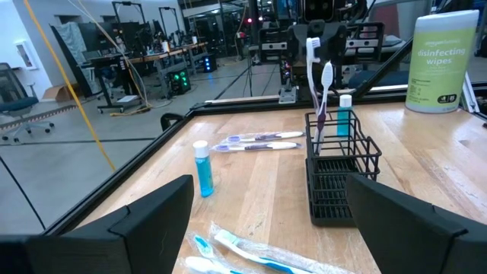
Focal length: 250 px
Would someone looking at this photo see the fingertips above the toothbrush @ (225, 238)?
yes
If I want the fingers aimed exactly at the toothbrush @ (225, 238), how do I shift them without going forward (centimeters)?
3.6 to the left; 17.1 down
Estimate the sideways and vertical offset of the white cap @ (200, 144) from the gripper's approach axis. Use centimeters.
8.2 to the left; 8.5 down
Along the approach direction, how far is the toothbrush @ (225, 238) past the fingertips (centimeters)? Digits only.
15.5
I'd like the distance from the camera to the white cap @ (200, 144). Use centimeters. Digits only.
38.7
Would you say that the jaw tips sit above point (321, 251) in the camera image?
yes
